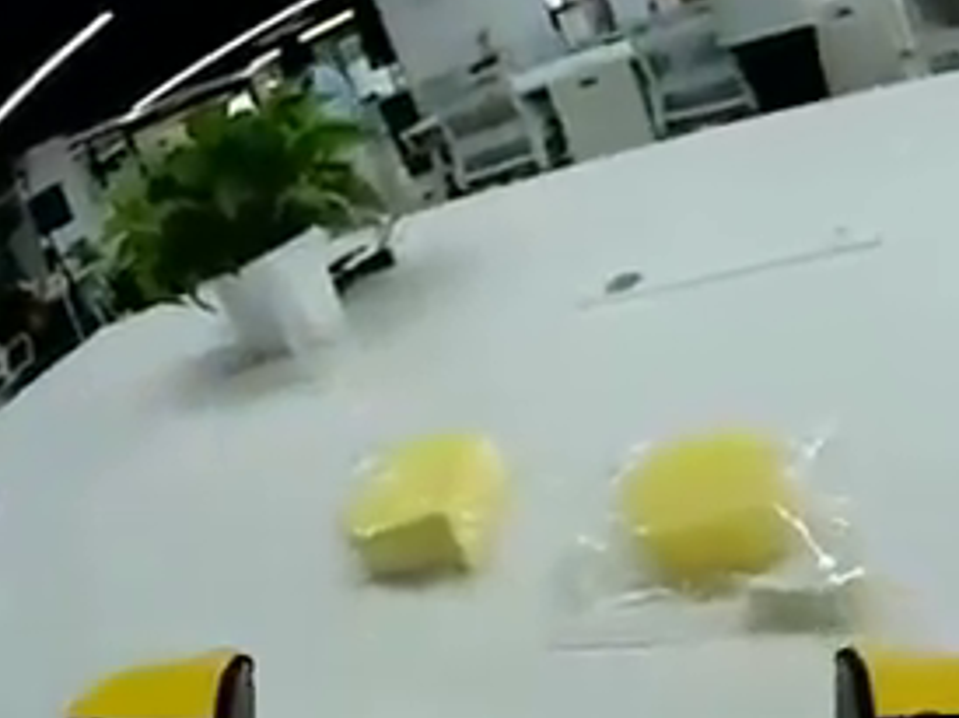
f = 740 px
(1) To bring the potted plant into the middle of the view after focusing on the bare block at 425,509, should I tell the operator to pan left or right?
Solution: Left.
(2) If only the left half of the picture were kept, would the potted plant be cropped out?
Solution: No.
(3) Sorting items by how far they are from the camera, closest first, does the potted plant come after the bare block at 425,509?
Solution: Yes.
(4) Sorting items by how far they are from the camera, closest first, does the bare block at 425,509 come after the potted plant?
Solution: No.
